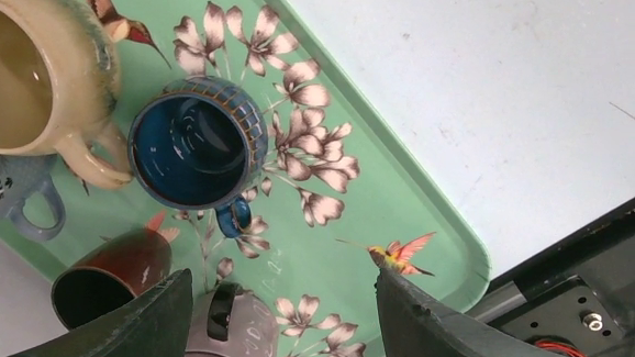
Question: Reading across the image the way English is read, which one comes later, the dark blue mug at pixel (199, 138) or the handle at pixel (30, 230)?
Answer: the dark blue mug

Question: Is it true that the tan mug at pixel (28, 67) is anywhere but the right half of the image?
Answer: yes

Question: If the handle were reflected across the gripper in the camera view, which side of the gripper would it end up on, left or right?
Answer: right

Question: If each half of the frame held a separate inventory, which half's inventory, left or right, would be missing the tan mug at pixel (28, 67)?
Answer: right

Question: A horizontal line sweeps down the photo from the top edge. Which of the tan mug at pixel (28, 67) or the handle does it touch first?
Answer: the tan mug

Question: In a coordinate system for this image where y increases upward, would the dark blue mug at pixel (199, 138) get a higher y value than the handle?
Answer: yes

